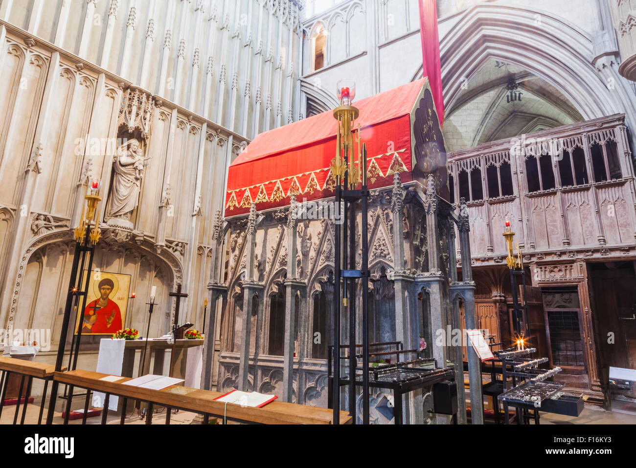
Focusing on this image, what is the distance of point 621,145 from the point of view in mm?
8695

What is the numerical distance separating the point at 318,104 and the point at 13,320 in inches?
456

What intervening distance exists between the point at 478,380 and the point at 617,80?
9.19 m

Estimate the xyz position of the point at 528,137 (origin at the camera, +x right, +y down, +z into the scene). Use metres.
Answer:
(5.74, -2.64, 10.25)

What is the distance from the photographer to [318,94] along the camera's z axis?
565 inches

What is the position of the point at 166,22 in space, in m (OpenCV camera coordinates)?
(-4.32, -6.00, 10.66)

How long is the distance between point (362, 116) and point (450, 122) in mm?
12662

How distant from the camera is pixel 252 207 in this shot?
16.9 ft

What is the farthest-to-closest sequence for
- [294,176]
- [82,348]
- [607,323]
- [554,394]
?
[607,323] > [82,348] > [294,176] > [554,394]

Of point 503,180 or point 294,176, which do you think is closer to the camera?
point 294,176

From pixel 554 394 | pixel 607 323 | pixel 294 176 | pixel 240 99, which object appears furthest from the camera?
pixel 240 99

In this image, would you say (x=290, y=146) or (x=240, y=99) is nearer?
(x=290, y=146)

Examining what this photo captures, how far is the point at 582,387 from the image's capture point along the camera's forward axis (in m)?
8.55

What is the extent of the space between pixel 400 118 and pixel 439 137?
134cm

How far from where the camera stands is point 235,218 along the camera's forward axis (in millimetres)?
5695

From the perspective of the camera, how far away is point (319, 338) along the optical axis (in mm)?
5059

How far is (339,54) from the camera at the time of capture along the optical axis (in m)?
14.4

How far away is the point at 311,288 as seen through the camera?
470 centimetres

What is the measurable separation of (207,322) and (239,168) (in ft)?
7.84

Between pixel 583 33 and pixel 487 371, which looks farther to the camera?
pixel 583 33

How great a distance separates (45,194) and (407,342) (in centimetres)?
801

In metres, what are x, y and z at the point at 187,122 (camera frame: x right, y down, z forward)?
(-3.76, -3.21, 10.80)

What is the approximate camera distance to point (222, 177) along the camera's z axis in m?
11.4
